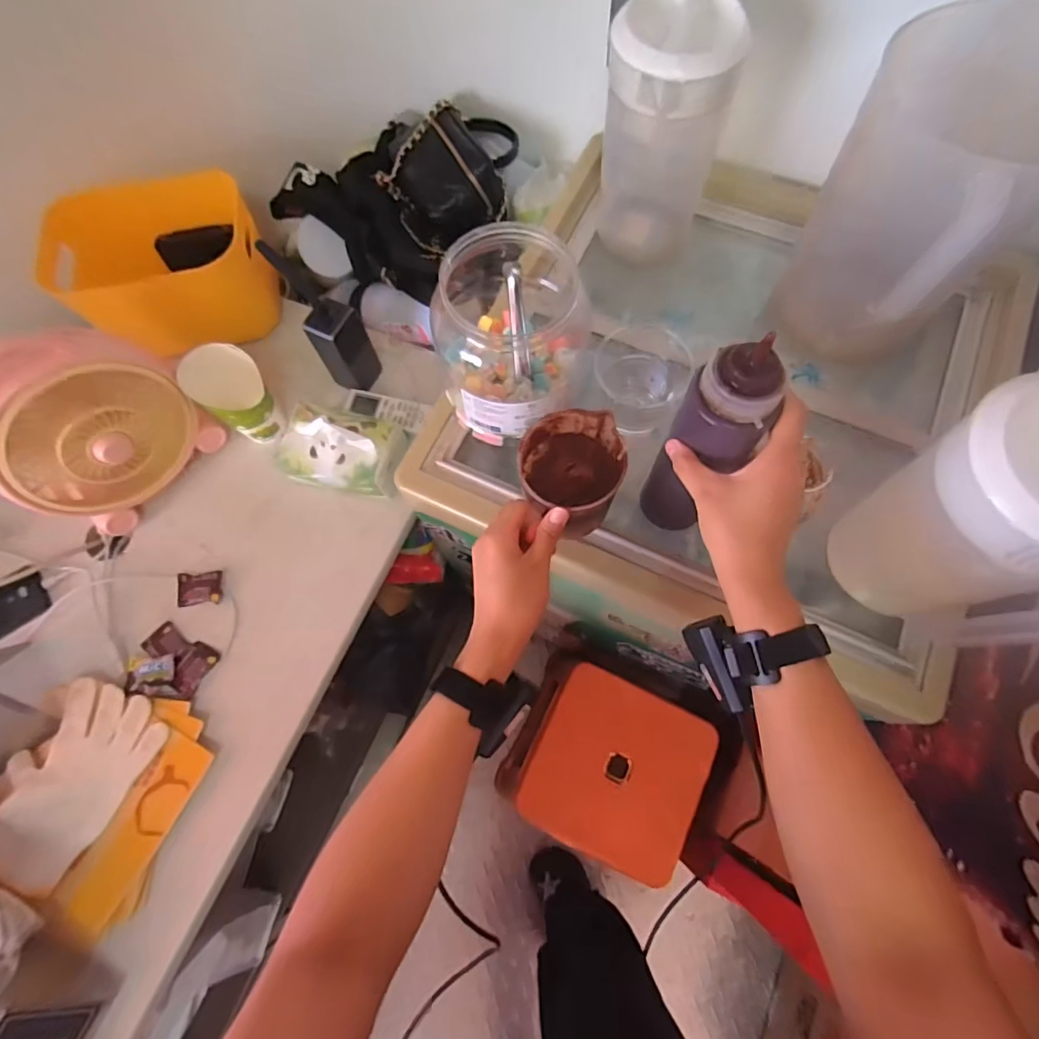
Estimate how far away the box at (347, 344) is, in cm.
70.7
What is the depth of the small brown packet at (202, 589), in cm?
67.0
